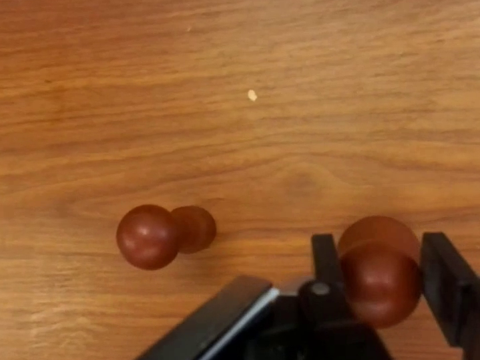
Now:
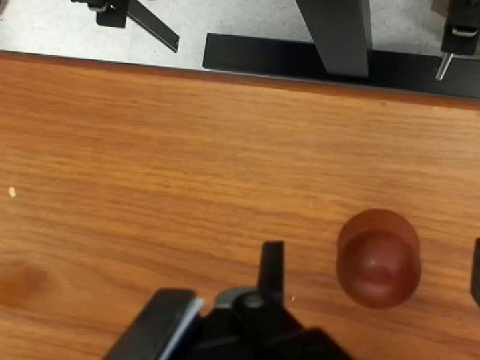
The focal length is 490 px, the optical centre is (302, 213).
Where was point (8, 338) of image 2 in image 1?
[273, 258]
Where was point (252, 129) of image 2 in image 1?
out of view
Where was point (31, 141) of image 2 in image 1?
[265, 34]
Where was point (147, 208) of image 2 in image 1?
[416, 72]
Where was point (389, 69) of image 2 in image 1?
hidden
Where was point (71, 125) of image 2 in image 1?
[308, 3]
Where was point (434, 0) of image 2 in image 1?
out of view
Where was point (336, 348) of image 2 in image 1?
on the gripper
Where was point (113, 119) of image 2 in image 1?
out of view
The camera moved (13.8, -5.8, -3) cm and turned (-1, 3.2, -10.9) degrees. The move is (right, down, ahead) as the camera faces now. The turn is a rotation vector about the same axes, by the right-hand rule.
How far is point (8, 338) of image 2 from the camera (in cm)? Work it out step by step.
Match in image 1: (273, 258)
Lens distortion: small
Without the rotation = (273, 258) rotated by (1, -3.2, 10.9) degrees = (238, 241)
Shift in x = 238 − 8 = 230 px
Pixels from centre = 238 − 302 = -64 px
Depth = (focal length × move right − pixels from centre × move ahead) ÷ shift = (490 × 13.8 − (-64) × (-3)) ÷ 230 = (6762 − 192) ÷ 230 = 6570 ÷ 230 = 28.6 cm
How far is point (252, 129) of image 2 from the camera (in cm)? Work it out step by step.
Match in image 1: out of view, so can't triangulate
Depth by eye ≈ 25.5 cm
